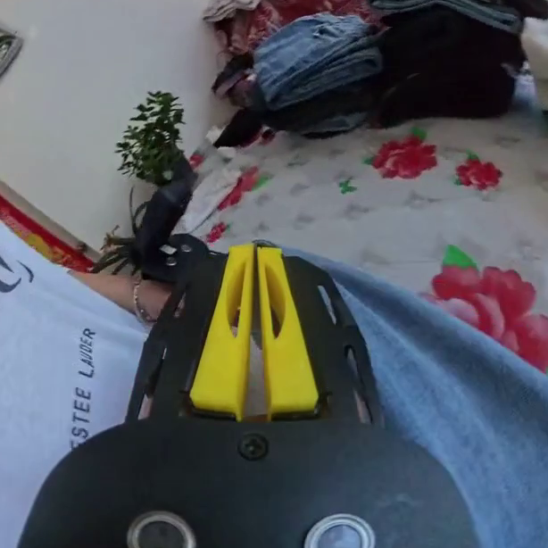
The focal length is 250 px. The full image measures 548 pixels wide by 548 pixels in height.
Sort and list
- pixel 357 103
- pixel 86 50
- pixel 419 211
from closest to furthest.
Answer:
pixel 419 211
pixel 357 103
pixel 86 50

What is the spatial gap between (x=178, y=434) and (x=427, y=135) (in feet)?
2.072

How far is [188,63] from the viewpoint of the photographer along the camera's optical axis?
104.6cm

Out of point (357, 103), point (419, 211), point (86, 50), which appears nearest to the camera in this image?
point (419, 211)

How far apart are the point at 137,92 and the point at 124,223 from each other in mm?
816

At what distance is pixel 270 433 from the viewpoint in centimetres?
5.0

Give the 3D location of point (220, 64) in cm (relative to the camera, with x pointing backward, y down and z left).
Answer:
(-111.5, -121.8, 27.8)

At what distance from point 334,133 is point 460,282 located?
55.6cm

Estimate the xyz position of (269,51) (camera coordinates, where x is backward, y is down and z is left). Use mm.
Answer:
(-535, -627, -8)

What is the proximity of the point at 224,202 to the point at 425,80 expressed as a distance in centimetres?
69.8

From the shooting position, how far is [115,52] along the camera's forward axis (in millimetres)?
823

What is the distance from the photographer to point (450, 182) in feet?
1.198

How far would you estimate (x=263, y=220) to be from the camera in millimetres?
636

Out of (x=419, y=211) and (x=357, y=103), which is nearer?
(x=419, y=211)

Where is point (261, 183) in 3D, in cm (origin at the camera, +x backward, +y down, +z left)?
(-74.1, -28.0, 3.4)

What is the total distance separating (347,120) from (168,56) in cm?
117.6

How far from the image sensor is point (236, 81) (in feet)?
3.352

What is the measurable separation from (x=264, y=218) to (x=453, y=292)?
0.470 metres

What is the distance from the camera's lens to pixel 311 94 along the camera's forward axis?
0.523 m

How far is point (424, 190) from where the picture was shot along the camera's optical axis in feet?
1.291

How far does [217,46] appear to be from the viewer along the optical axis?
3.434 ft

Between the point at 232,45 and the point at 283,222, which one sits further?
the point at 232,45
